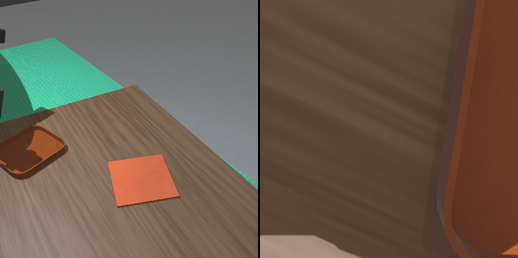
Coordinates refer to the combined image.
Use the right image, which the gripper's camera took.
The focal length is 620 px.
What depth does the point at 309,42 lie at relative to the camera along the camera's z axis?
6.92 inches

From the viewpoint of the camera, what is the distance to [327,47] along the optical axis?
0.177 m

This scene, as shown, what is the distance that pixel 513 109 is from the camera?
0.184 metres

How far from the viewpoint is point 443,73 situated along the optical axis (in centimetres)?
18.2
